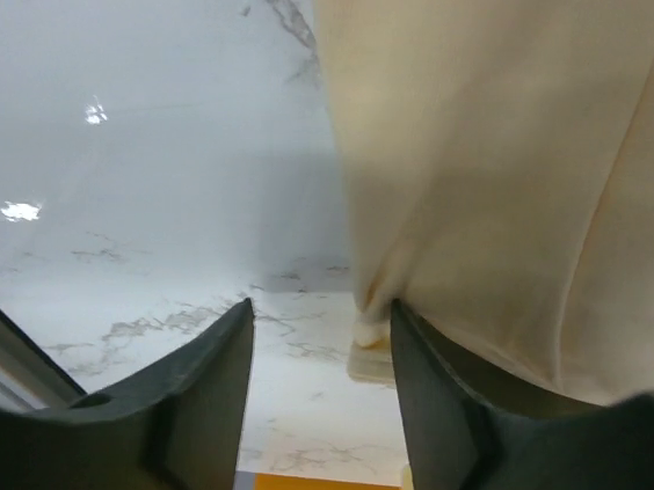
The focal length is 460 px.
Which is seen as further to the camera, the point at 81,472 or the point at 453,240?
the point at 453,240

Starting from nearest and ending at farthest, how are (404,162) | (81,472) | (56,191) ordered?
(81,472)
(404,162)
(56,191)

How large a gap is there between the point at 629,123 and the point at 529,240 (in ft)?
0.13

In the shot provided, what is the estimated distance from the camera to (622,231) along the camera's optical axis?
0.12 m

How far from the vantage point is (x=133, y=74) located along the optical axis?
0.351 feet

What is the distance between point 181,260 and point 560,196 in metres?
0.12

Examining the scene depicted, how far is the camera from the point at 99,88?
0.363 feet

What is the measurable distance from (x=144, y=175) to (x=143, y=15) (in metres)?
0.05

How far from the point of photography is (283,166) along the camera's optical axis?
12.1 cm

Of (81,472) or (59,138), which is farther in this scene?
(59,138)

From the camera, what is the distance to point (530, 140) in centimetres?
10.7

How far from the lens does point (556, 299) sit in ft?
0.48

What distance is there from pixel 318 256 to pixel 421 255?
3.2 cm

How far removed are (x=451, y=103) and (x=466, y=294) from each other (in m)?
0.07

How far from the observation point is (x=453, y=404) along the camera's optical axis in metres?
0.07

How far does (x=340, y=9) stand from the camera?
9.0 cm

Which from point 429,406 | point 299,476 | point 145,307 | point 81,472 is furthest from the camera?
point 299,476

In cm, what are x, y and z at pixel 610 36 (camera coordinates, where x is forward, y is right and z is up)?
(8.8, 5.6, 4.1)

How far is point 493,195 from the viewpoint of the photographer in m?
0.12

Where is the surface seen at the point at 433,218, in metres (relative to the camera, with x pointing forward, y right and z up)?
(0.128, 0.030, 0.007)

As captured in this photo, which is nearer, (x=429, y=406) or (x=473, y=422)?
(x=473, y=422)

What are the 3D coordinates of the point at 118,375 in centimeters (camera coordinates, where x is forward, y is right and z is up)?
(23.1, -10.7, -6.7)

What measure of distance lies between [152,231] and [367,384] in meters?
0.12
